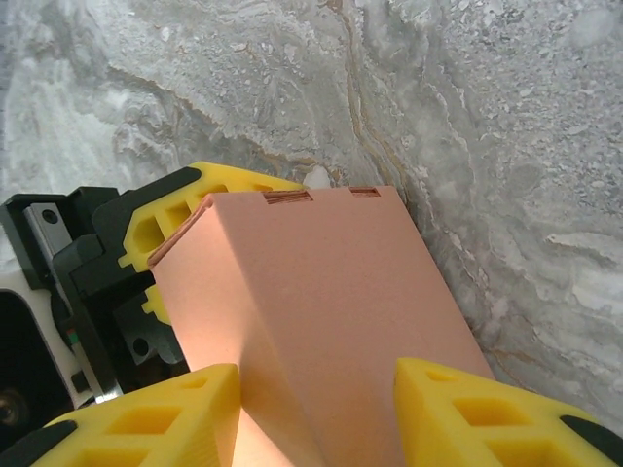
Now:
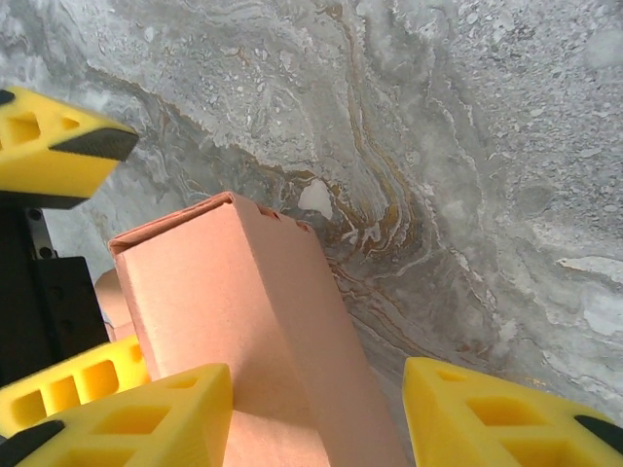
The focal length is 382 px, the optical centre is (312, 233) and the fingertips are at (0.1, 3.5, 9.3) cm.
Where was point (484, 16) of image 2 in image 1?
[475, 1]
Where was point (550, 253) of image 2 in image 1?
[540, 230]
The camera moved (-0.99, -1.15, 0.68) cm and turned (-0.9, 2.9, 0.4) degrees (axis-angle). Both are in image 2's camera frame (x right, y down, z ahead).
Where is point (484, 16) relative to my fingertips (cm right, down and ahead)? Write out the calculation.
Same point in image 1: (475, 1)
Lens distortion: small
Without the rotation = (475, 1) rotated by (0.9, -2.9, -0.4) degrees = (452, -4)
Shift in x = 452 - 484 = -32 px
Pixels from centre = 452 - 312 = 140 px
Depth = (focal length × move right - pixels from centre × move ahead) / shift = (382 × (-0.99) - 140 × 0.68) / (-32) = (-378.18 - 95.2) / (-32) = -473.38 / (-32) = 14.8 cm
Right of the camera ≈ 6.7 cm
Down from the camera ≈ -8.6 cm
Offset = (right, down, depth) - fingertips = (6.7, -8.6, 14.8) - (0.1, 3.5, 9.3) = (6.6, -12.1, 5.5) cm
Would closing now pinch that exact spot? no
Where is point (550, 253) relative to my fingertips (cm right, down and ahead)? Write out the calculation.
Same point in image 1: (540, 230)
Lens distortion: small
Without the rotation = (540, 230) rotated by (0.9, -2.9, -0.4) degrees = (515, 223)
Shift in x = 515 - 550 = -35 px
Pixels from centre = 515 - 312 = 203 px
Depth = (focal length × move right - pixels from centre × move ahead) / shift = (382 × (-0.99) - 203 × 0.68) / (-35) = (-378.18 - 138.04) / (-35) = -516.22 / (-35) = 14.7 cm
Right of the camera = (x - centre x) × depth / focal length = (550 - 312) × 14.7 / 382 = 9.2 cm
Down from the camera = (y - centre y) × depth / focal length = (253 - 233) × 14.7 / 382 = 0.8 cm
Offset = (right, down, depth) - fingertips = (9.2, 0.8, 14.7) - (0.1, 3.5, 9.3) = (9.1, -2.7, 5.4) cm
Would closing now pinch that exact spot? no
